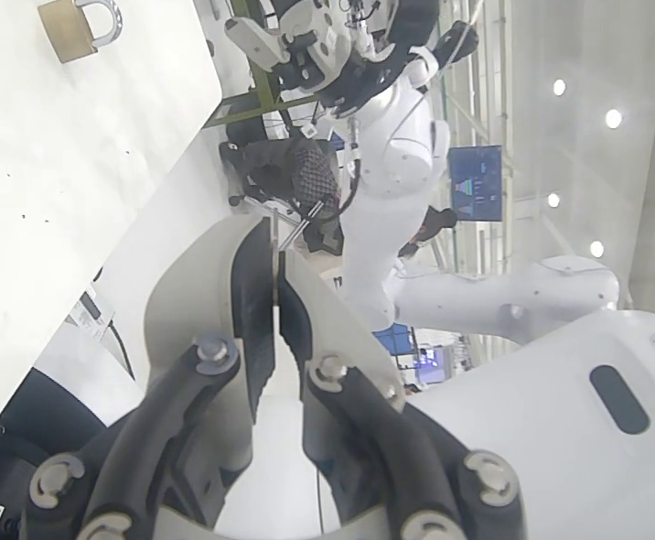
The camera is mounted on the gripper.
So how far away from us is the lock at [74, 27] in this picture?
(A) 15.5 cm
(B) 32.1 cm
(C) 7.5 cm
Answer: B
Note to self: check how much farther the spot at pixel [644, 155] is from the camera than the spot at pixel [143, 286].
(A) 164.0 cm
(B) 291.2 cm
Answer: B
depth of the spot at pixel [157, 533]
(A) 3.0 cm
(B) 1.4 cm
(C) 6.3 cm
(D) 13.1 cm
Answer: C
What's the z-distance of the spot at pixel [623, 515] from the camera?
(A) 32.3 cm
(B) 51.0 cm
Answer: A
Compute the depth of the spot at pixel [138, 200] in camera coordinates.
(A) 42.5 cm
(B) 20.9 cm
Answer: A
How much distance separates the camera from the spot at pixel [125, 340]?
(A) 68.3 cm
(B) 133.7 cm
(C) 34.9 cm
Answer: B
